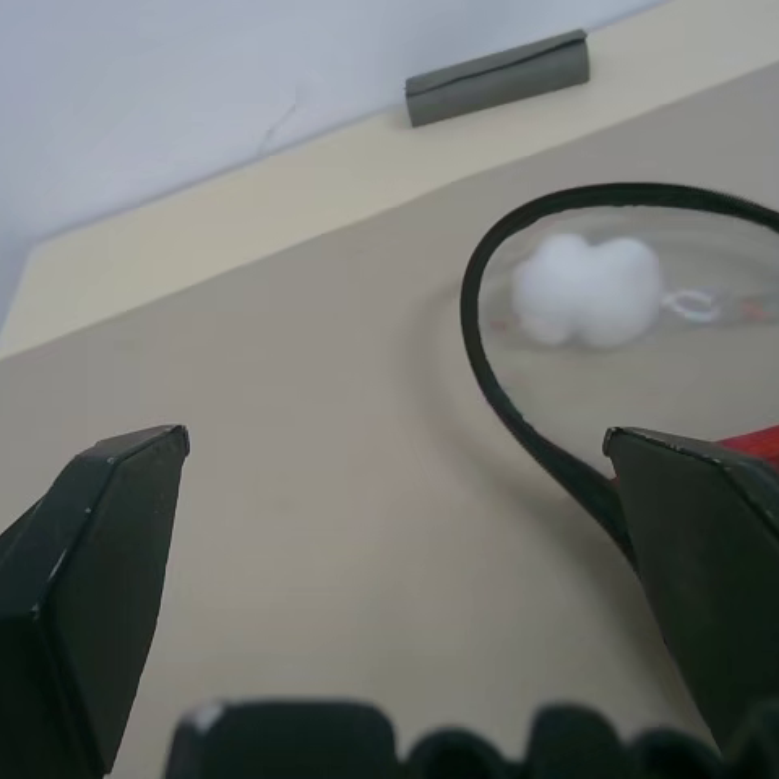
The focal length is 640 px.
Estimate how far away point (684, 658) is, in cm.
8.1
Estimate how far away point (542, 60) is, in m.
0.48
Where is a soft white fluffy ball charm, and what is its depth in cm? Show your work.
Pixel: (580, 291)
Endpoints: (513, 286), (661, 296)
Size in pixels = sqrt((661 - 513)**2 + (296 - 286)**2) = 148 px
Physical size ~ 5.8 cm
Distance from the camera = focal length * physical size / size in pixels = 640 * 5.8 / 148 = 25.1 cm
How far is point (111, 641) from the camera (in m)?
0.07
